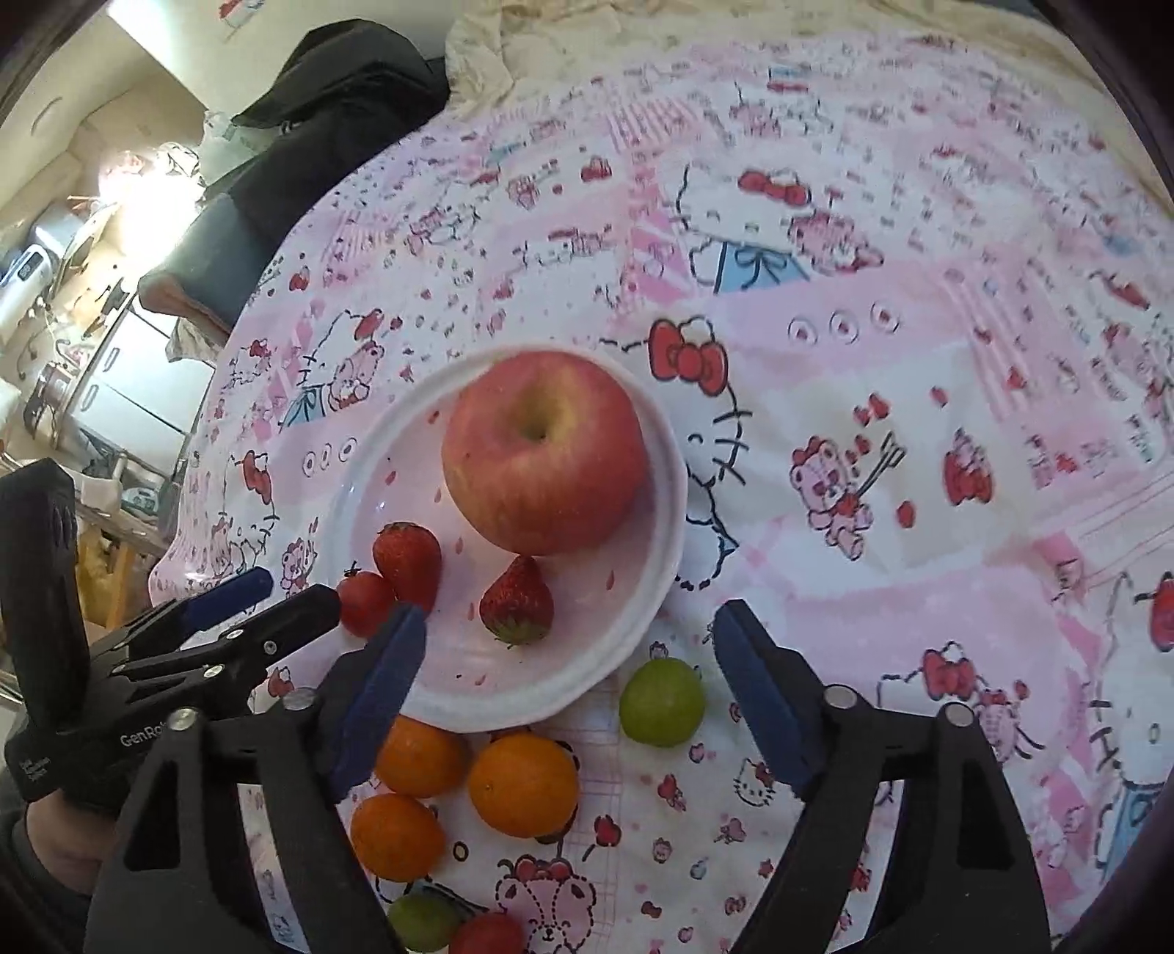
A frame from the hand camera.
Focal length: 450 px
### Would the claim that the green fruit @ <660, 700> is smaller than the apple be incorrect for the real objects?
No.

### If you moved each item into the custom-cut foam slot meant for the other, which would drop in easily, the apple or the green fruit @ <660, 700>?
The green fruit.

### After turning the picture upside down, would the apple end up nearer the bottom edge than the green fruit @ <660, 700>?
Yes.

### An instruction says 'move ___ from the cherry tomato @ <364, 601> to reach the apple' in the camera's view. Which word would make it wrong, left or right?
Left.

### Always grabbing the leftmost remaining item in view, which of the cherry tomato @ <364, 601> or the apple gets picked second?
The apple.

